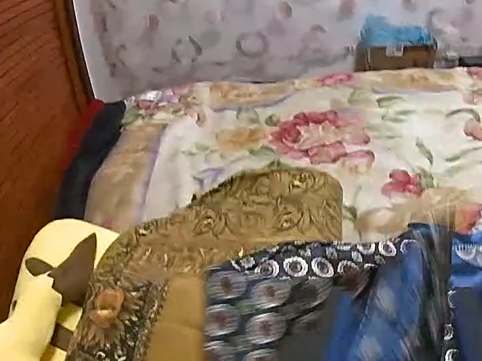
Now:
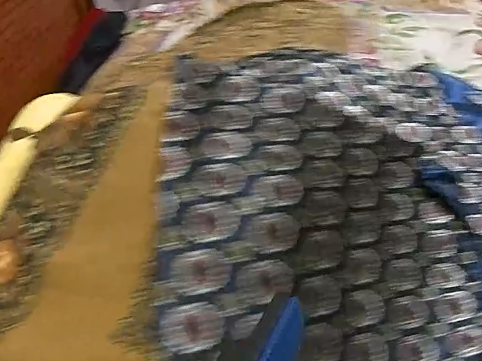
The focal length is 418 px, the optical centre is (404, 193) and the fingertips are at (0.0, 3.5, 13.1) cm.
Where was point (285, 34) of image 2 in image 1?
[282, 215]
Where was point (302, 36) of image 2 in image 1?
[298, 220]
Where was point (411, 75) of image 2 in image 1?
[405, 243]
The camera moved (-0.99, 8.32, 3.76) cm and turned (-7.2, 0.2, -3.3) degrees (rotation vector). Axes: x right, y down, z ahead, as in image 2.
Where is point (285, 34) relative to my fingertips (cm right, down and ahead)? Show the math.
Same point in image 1: (282, 215)
Lens distortion: too large to triangulate
Depth by eye ~ 26.3 cm
Right of the camera ~ -8.2 cm
Down from the camera ~ -10.9 cm
From the fingertips = (right, down, depth) - fingertips = (-8.2, -10.9, 26.3) - (0.0, 3.5, 13.1) = (-8.2, -14.4, 13.2) cm
Would the fingertips close on that exact spot? no
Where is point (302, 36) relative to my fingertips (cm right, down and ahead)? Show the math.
Same point in image 1: (298, 220)
Lens distortion: too large to triangulate
Depth by eye ~ 26.4 cm
Right of the camera ~ -7.0 cm
Down from the camera ~ -10.7 cm
From the fingertips = (right, down, depth) - fingertips = (-7.0, -10.7, 26.4) - (0.0, 3.5, 13.1) = (-7.0, -14.2, 13.3) cm
Would the fingertips close on that exact spot? no
